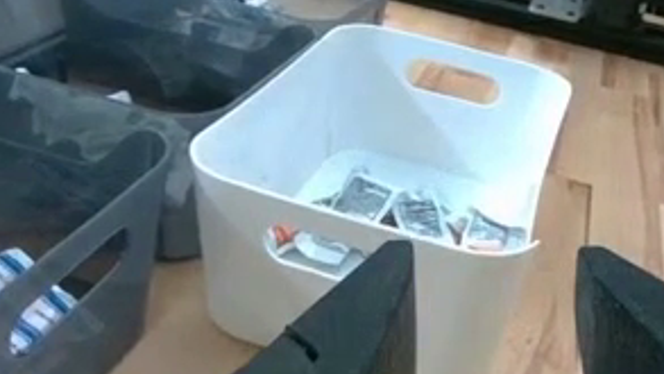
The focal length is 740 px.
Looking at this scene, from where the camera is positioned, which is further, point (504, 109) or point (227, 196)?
point (504, 109)

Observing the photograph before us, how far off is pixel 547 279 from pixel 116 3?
1.146 ft

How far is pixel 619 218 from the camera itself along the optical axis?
1.551 feet

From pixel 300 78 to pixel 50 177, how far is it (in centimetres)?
13.3

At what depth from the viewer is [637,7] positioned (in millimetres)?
736

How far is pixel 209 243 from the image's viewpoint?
0.331m

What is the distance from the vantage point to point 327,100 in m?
0.454

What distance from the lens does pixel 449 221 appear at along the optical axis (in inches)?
16.90

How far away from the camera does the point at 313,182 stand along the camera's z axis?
452mm

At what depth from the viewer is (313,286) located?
1.049 ft

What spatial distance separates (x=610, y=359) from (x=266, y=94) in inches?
11.79

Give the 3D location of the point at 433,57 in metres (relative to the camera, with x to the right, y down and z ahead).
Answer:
(0.062, -0.078, 0.438)

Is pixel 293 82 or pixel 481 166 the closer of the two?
pixel 293 82

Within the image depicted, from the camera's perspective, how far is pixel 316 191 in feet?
1.464

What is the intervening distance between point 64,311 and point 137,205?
0.048m

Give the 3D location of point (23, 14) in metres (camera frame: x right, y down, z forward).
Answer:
(-0.209, -0.119, 0.530)

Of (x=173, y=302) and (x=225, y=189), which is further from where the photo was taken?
(x=173, y=302)

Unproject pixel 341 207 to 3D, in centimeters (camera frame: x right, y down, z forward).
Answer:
(0.6, 1.2, 43.4)

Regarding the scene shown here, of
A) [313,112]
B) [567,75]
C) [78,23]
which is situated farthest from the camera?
[567,75]

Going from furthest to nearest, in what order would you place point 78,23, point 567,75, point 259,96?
point 567,75 → point 78,23 → point 259,96

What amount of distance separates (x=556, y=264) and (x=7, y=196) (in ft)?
0.996

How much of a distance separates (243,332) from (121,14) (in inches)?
11.11

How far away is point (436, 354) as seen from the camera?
31.1 centimetres
